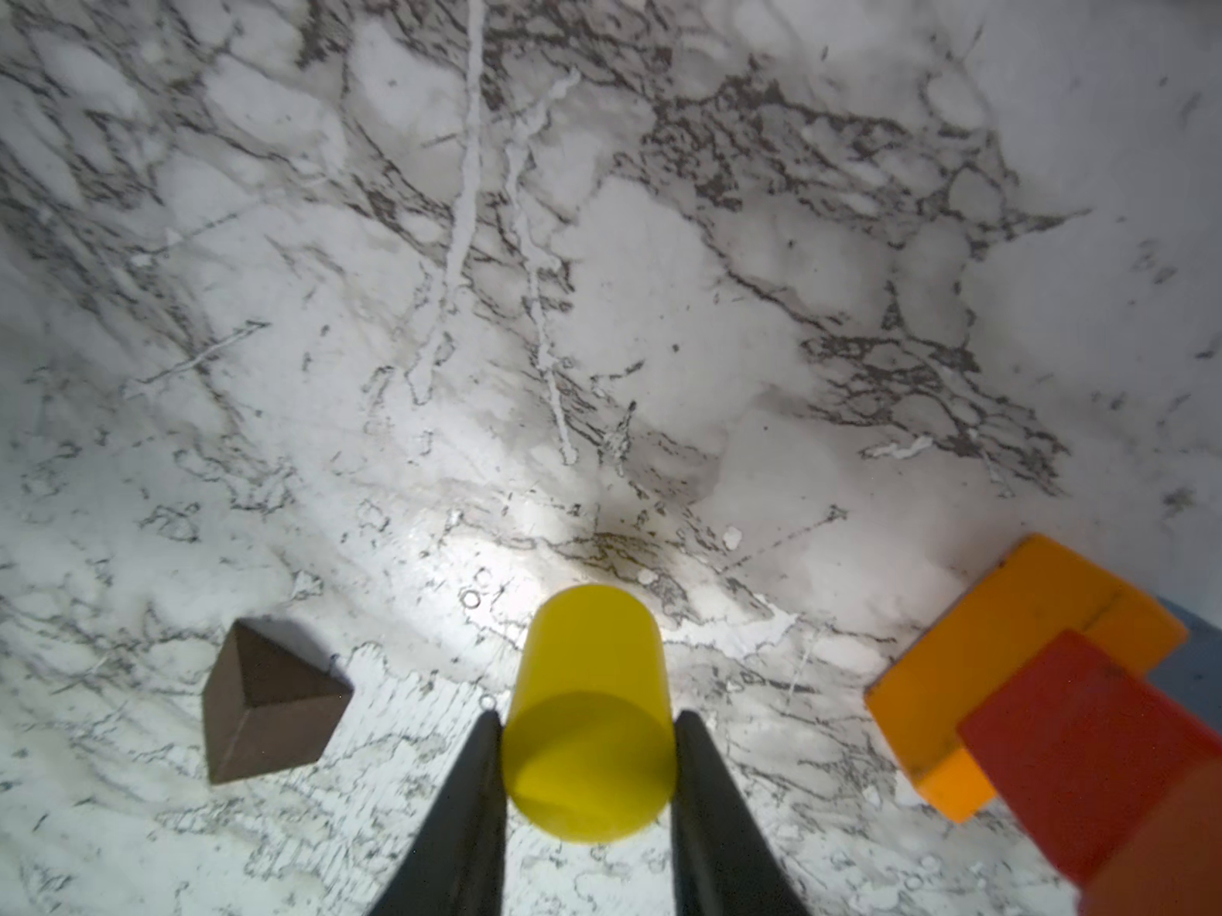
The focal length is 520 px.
Question: Is it false or true that the yellow cylinder near <591, 736> lies on the side of the orange block near <1045, 594> opposite the left?
Answer: False.

Question: If this camera image were flipped horizontally twice, which side of the yellow cylinder near <591, 736> would the orange block near <1045, 594> be on: right or left?
Answer: Right.

